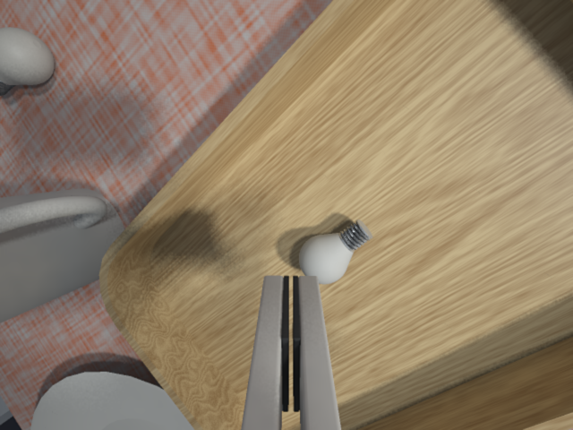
> Please report the distance between the lens and the mug at x=52, y=245. Give it in mm. No need to be exact. Use a full sentence.
The distance between the lens and the mug at x=52, y=245 is 167 mm.
> For the surface at x=4, y=199 and the bulb at x=332, y=253, whose distance to the camera is larger? Use a full sentence.
Given the surface at x=4, y=199 and the bulb at x=332, y=253, the farther one from the lens is the surface at x=4, y=199.
> At what distance from the camera does the tray at x=434, y=199 appear, in mm? No need to be exact. Use a full sentence.
The camera sees the tray at x=434, y=199 at a depth of 146 mm.
> I'm wondering how far the tray at x=434, y=199 is from the mug at x=52, y=245. Give it in mm. No need to be exact. Use a full sentence.
Measured point to point, the mug at x=52, y=245 and the tray at x=434, y=199 are 205 mm apart.
> How far does the surface at x=448, y=18 lie from the point of view of this shot, in mm? No need to be exact. Use a full sentence.
In camera coordinates, the surface at x=448, y=18 has a depth of 131 mm.
> Guess how far the surface at x=491, y=335 is from the lens. Give it in mm. No need to be exact. Use a full sentence.
The distance between the lens and the surface at x=491, y=335 is 150 mm.
> Please report the distance between the lens and the surface at x=87, y=415. Give it in mm. No need to be exact. Tell me briefly.
The camera depth at the surface at x=87, y=415 is 251 mm.
